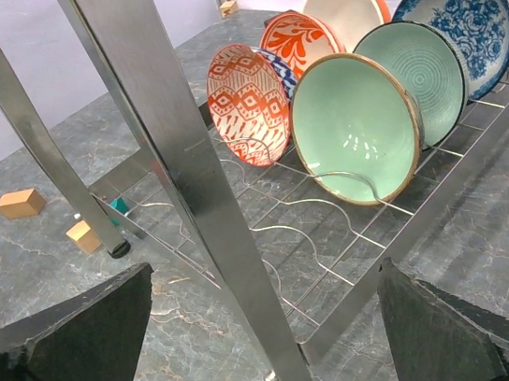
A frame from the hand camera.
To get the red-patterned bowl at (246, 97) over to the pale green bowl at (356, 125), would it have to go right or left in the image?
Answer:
right
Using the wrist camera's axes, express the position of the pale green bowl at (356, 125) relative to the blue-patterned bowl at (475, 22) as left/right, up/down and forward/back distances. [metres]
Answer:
left 0.125 m, down 0.112 m, back 0.052 m
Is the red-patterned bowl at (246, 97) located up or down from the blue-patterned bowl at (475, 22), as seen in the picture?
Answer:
down
